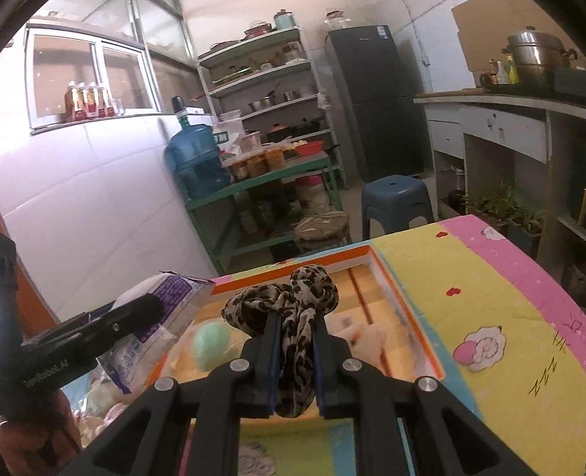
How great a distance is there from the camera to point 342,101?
2.121 meters

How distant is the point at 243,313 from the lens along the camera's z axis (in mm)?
122

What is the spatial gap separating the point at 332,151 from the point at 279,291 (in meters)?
2.300

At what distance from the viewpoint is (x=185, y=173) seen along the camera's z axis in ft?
4.109

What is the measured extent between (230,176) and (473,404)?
1.391 meters

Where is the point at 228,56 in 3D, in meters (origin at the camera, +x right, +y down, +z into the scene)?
(-0.632, -1.807, 1.895)

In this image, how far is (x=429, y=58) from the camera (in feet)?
4.558

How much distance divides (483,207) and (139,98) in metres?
1.984

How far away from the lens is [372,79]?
170.8 centimetres

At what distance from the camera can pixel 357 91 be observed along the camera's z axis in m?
1.771

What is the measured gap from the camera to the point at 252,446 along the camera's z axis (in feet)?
0.529

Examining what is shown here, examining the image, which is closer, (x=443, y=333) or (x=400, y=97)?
(x=443, y=333)

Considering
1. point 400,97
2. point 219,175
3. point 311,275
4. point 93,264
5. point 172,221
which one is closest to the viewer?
point 311,275

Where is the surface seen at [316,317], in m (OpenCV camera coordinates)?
(0.011, 0.036, 0.108)

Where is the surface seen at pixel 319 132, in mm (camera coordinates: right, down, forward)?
(242, -964, 2104)

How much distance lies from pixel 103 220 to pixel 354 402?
36.19 inches

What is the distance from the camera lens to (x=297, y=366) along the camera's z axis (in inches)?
3.66

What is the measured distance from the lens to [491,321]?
0.626 ft

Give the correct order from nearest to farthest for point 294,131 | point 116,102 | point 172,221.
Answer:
point 116,102
point 172,221
point 294,131

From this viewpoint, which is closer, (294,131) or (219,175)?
(219,175)

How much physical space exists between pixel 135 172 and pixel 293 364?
111.5cm

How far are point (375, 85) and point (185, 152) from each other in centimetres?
162.0

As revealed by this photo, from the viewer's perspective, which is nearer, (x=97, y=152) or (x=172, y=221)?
(x=97, y=152)
